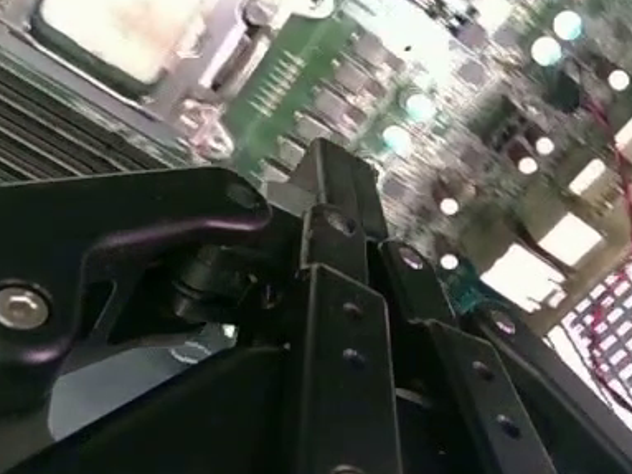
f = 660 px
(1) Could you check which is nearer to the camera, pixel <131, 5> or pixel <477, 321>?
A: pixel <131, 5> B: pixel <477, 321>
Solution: B
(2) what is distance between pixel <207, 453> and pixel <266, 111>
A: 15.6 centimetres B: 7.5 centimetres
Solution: A
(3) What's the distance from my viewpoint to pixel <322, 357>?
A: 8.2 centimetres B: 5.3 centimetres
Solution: A
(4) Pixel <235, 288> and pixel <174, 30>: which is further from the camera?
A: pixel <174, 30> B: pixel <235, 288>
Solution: A
